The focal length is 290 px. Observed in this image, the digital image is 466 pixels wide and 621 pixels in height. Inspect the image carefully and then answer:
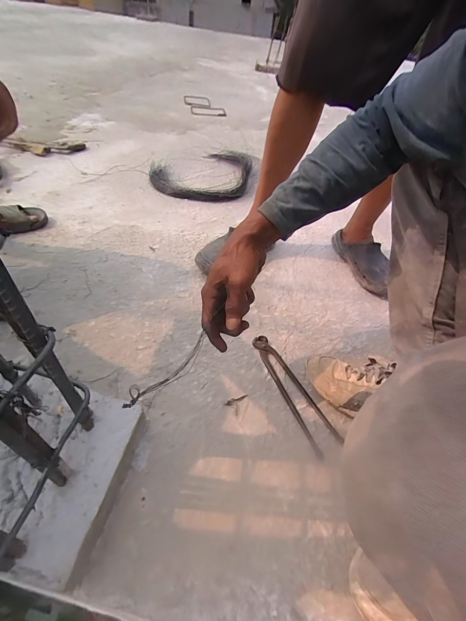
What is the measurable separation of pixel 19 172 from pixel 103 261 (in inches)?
27.47

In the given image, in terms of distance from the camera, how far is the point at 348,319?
0.700m

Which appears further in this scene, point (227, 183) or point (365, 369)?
point (227, 183)

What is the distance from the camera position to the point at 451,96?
25.3 cm

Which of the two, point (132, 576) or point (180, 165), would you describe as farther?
point (180, 165)

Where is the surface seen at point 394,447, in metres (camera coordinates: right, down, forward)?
(0.065, 0.055, 0.117)

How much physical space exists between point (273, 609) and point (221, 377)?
1.038ft

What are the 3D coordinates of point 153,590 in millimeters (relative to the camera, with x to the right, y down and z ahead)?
(-95, 334, 349)

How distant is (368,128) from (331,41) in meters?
0.283

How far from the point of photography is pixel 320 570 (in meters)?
0.373

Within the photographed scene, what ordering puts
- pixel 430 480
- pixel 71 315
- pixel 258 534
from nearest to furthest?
1. pixel 430 480
2. pixel 258 534
3. pixel 71 315

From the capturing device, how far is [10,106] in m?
0.509

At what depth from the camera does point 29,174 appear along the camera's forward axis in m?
1.096

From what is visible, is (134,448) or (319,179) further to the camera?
(134,448)

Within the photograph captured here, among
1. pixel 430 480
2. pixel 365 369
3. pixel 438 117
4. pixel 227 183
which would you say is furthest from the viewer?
pixel 227 183

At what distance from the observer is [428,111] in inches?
10.64

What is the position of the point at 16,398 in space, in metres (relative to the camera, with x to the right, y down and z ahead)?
(-0.172, 0.070, 0.233)

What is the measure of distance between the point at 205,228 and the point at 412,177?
62.9cm

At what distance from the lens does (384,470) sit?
11.7cm

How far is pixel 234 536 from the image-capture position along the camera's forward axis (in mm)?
389

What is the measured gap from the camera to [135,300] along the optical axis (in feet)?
2.211

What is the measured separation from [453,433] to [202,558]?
400mm

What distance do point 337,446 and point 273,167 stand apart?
23.46 inches
